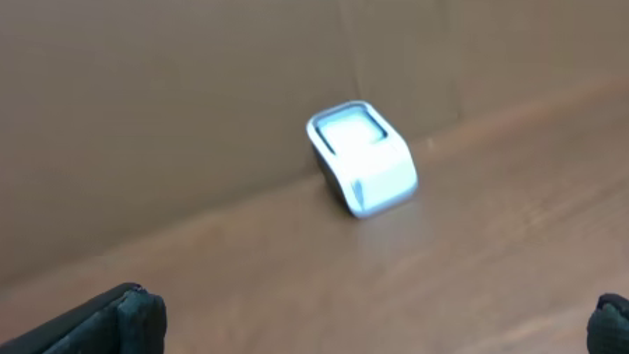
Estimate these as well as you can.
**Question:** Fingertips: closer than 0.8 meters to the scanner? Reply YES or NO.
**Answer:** YES.

